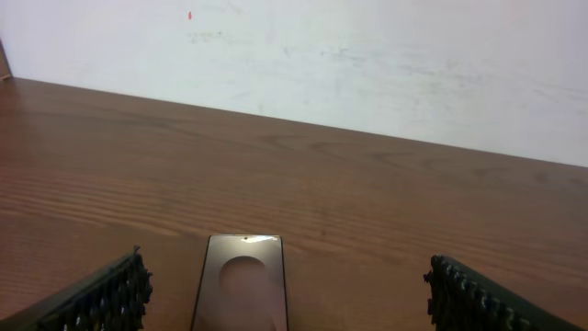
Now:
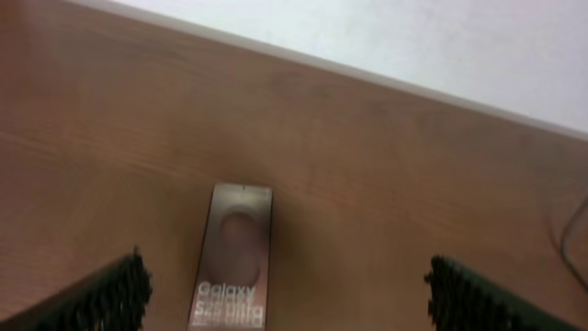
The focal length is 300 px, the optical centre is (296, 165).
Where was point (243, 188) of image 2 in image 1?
[246, 237]
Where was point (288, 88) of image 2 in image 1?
[285, 148]
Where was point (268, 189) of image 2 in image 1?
[276, 238]
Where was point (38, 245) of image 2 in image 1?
out of view
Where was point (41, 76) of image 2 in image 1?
[27, 148]
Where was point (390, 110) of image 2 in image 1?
[393, 161]
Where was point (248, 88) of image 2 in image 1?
[245, 150]
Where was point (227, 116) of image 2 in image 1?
[224, 173]
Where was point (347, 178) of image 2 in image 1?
[365, 223]
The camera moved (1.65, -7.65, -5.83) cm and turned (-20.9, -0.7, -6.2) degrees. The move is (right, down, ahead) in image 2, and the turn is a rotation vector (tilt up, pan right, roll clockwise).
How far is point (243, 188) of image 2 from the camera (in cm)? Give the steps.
Match in image 1: (246, 237)
Lens distortion: small
Corrected for the turn = (246, 237) rotated by (20.9, 0.7, 6.2) degrees = (249, 121)
Disparity in y = 121 - 188 = -67 px
Pixels from centre = 121 - 165 = -44 px
Depth = (focal length * move down - pixels from centre * move ahead) / disparity = (300 * (-7.65) - (-44) * (-5.83)) / (-67) = (-2295 - 256.52) / (-67) = -2551.52 / (-67) = 38.1 cm
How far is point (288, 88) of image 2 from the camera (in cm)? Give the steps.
Match in image 1: (285, 148)
Lens distortion: small
Corrected for the turn = (285, 148) rotated by (20.9, 0.7, 6.2) degrees = (296, 30)
Disparity in y = 30 - 88 = -58 px
Pixels from centre = 30 - 165 = -135 px
Depth = (focal length * move down - pixels from centre * move ahead) / disparity = (300 * (-7.65) - (-135) * (-5.83)) / (-58) = (-2295 - 787.05) / (-58) = -3082.05 / (-58) = 53.1 cm
